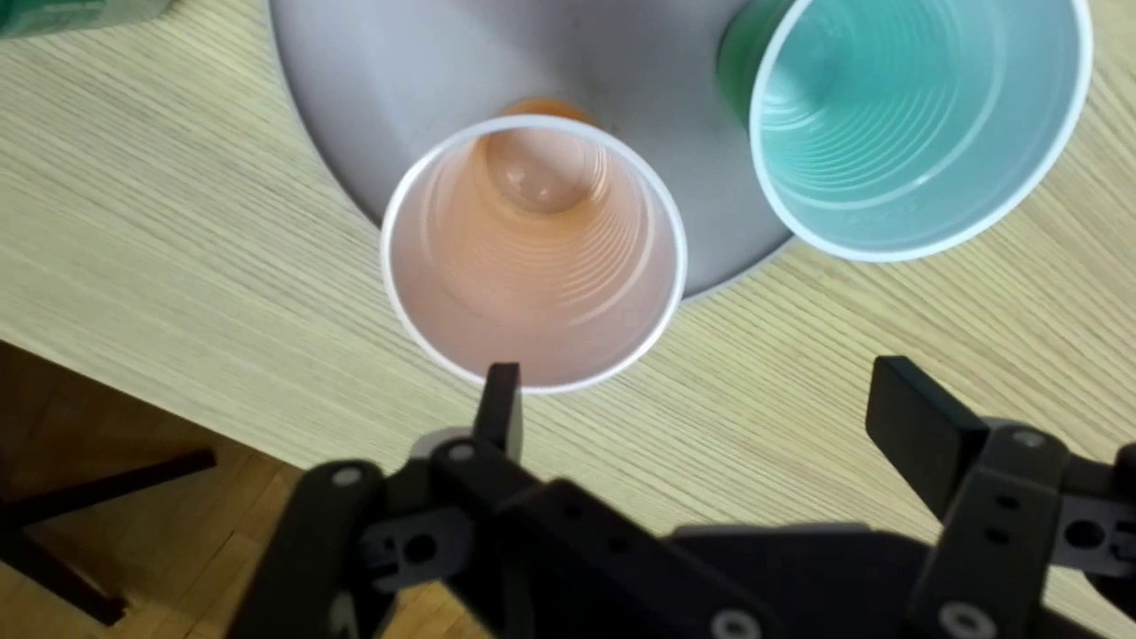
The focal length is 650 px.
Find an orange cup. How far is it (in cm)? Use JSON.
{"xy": [537, 267], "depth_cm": 26.8}
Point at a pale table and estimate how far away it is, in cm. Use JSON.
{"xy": [728, 426], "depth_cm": 38.0}
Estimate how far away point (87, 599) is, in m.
1.48
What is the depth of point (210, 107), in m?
0.30
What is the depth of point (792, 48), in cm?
28.3
